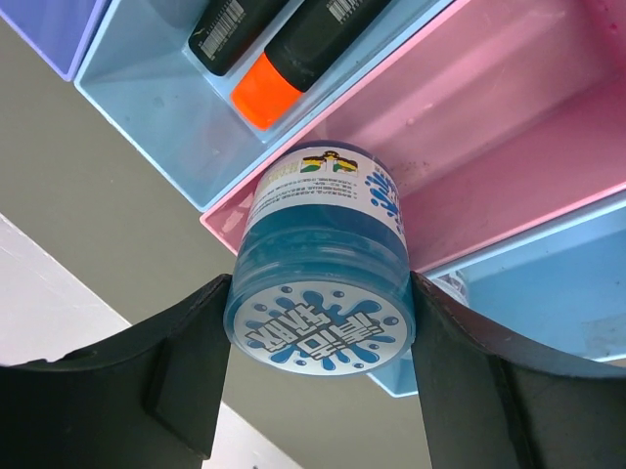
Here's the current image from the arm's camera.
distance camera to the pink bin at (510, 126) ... 17.5 cm
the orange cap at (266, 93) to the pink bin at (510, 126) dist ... 11.6 cm
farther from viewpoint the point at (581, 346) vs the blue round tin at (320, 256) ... the point at (581, 346)
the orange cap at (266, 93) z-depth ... 18.6 cm
